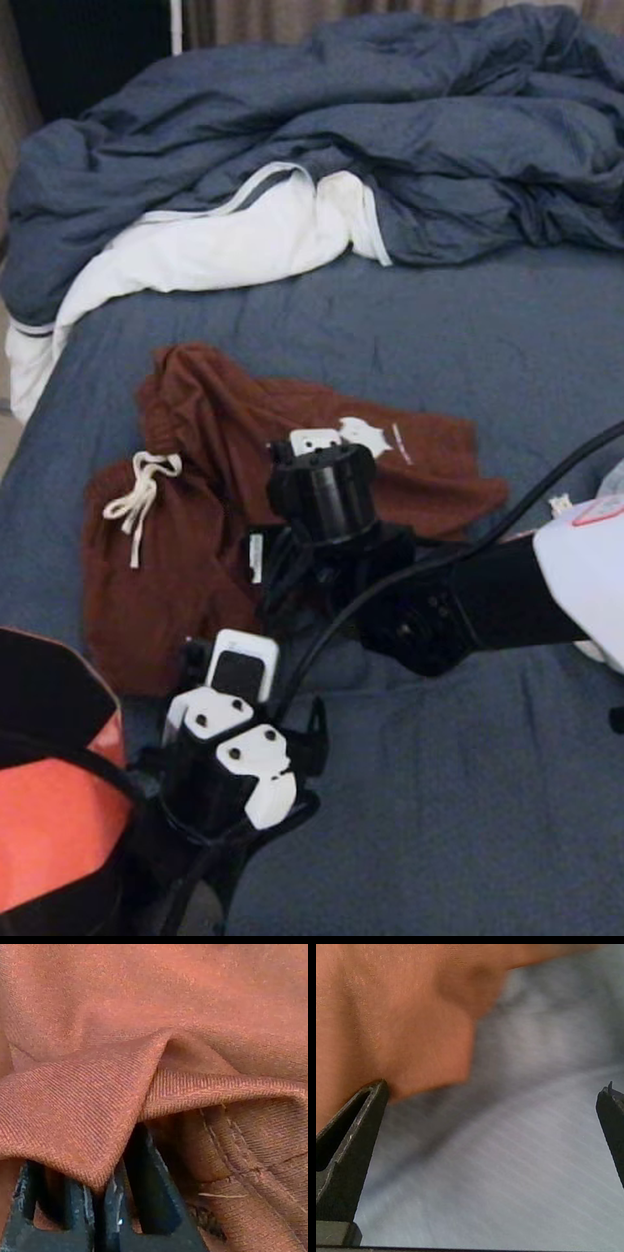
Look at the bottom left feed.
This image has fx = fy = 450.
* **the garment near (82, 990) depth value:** 13.2 cm
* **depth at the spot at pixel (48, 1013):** 12.6 cm
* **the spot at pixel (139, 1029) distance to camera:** 13.0 cm
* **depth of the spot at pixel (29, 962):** 12.2 cm
